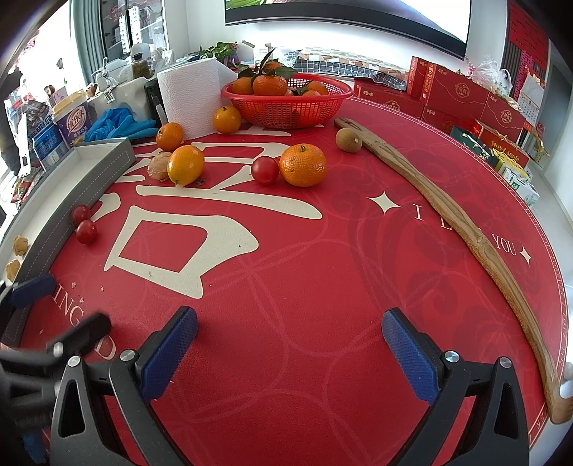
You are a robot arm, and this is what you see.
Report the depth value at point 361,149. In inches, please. 8.7in
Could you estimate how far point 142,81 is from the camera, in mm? 203mm
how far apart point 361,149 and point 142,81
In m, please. 0.326m
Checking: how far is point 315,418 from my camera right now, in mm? 83mm
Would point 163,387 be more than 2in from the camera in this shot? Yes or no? yes
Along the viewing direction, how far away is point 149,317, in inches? 4.4in
